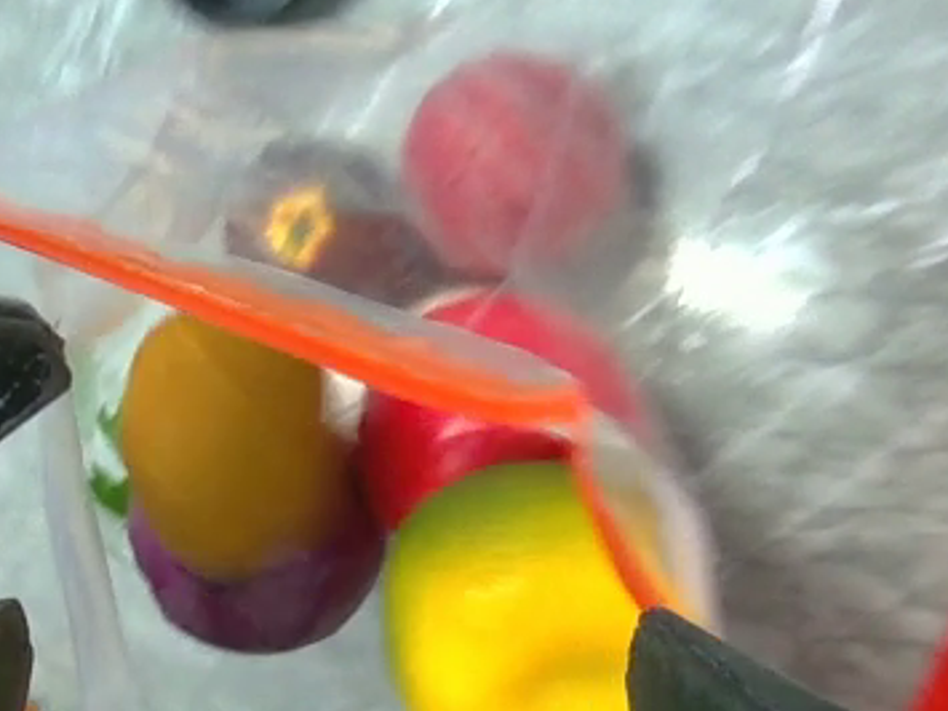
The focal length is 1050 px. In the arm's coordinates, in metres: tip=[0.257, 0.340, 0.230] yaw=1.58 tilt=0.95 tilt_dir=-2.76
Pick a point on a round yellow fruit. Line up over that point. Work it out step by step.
Round yellow fruit: at (511, 616)
Going straight down, the gripper lands at: (498, 589)
Gap right in the picture ≈ 0.002 m
Gap up in the picture ≈ -0.006 m
Picture right, in the arm's axes = (cos(yaw), sin(yaw)) = (cos(1.58), sin(1.58)) = (-0.009, 1.000)
Picture up, in the arm's axes = (-sin(yaw), cos(yaw)) = (-1.000, -0.009)
Move = gap right * picture right + gap up * picture up = 0.002 * (-0.009, 1.000) + (-0.006) * (-1.000, -0.009) = (0.006, 0.002) m
Goal = tip + move = (0.257, 0.340) + (0.006, 0.002) = (0.263, 0.342) m
Distance to move = sqrt(0.006^2 + 0.002^2) = 0.006 m
Already lined up (within 0.02 m)? 0.006 < 0.02, so yes
